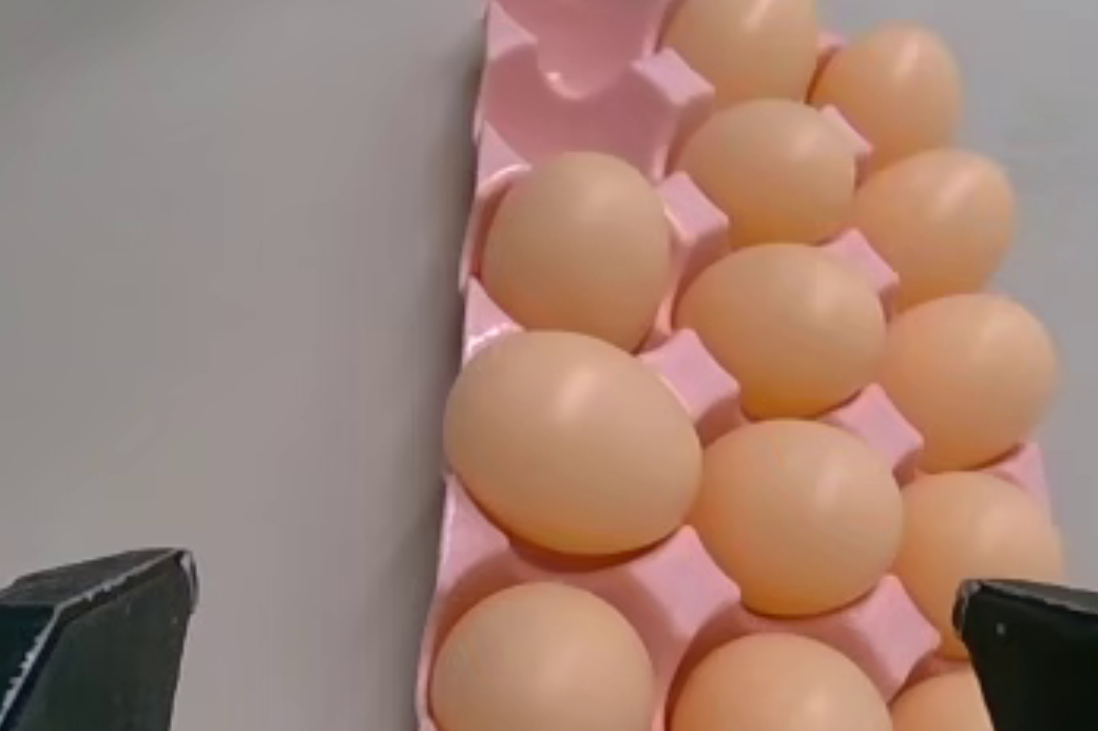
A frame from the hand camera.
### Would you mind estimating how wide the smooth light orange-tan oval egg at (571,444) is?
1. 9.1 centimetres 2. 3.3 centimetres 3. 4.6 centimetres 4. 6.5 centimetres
3

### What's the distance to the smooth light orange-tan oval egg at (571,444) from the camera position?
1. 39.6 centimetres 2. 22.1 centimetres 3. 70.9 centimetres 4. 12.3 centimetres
2

